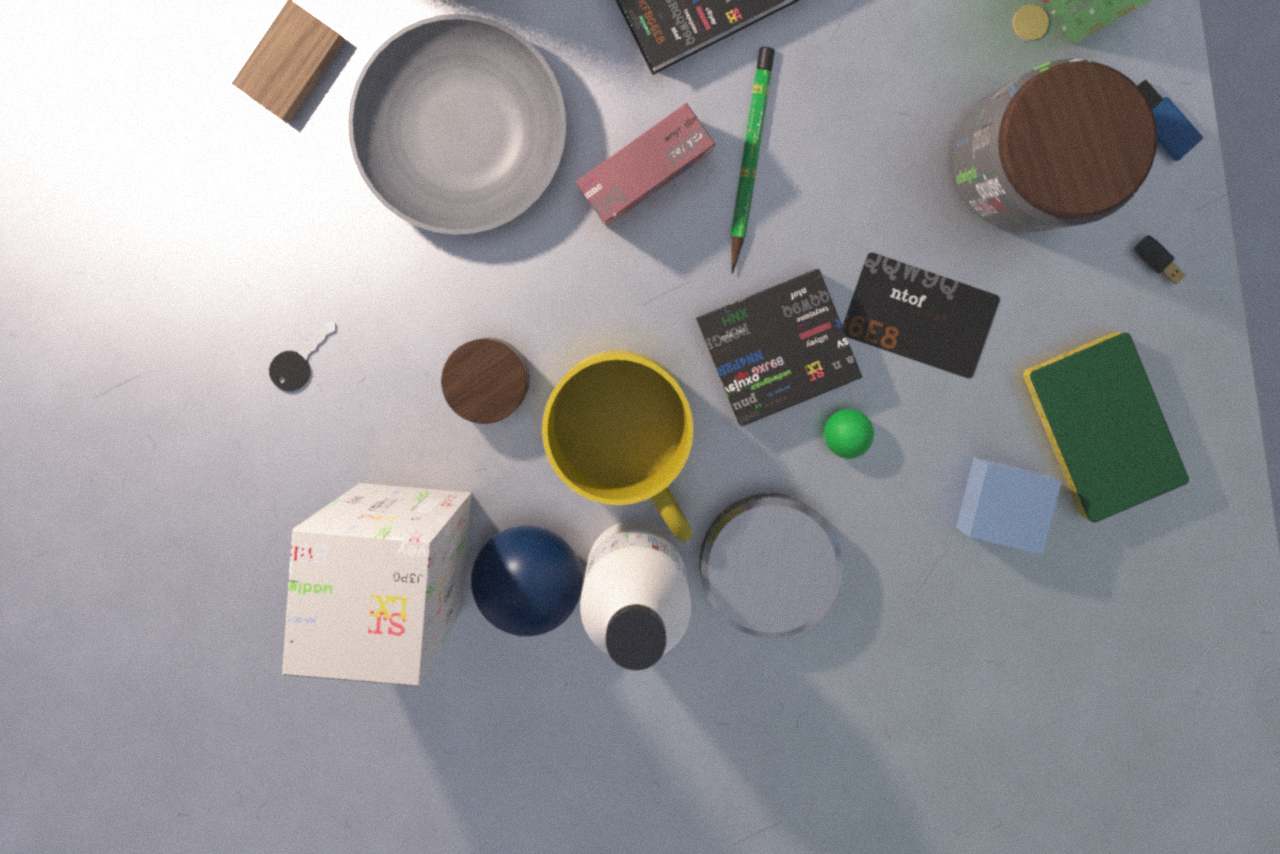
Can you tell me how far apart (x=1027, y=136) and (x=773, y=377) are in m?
0.213

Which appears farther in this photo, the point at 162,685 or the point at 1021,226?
the point at 162,685

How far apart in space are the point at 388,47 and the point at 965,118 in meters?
0.345

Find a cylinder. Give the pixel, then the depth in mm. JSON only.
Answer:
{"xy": [485, 380], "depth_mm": 1064}

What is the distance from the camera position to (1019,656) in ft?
3.662

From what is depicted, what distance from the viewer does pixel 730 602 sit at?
1078mm

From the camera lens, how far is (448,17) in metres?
1.050

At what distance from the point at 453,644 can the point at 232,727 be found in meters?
0.147

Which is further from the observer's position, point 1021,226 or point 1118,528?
point 1118,528

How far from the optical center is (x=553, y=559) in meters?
1.053

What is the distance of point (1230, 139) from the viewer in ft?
6.633

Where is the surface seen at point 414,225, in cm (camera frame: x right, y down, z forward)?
(-13.3, -11.8, 105.9)

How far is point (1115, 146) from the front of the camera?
0.955m

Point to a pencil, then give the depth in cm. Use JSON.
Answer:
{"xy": [751, 151], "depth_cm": 108.4}

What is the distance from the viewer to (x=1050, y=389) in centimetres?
107.8

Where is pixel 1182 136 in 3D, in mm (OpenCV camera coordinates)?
(326, -175, 1082)

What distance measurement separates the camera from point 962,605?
111.4 centimetres

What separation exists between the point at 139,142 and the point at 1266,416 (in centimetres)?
140.2
